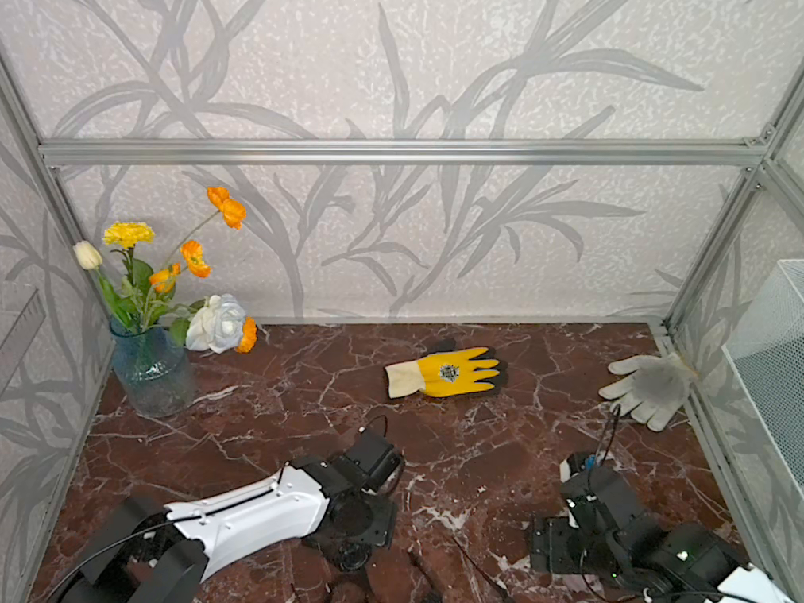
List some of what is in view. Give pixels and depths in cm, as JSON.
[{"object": "black watch curled strap", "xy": [350, 601], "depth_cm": 86.8}]
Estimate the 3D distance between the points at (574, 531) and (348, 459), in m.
0.29
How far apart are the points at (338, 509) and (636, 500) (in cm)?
31.1
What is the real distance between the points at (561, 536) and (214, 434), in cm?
62.7
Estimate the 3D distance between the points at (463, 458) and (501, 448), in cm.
7.5
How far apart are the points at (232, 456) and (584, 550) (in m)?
0.61
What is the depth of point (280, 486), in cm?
59.9
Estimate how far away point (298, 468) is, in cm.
63.8
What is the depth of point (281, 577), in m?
0.89
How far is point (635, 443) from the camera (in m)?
1.05
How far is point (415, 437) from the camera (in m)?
1.06
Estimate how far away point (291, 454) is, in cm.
103.6
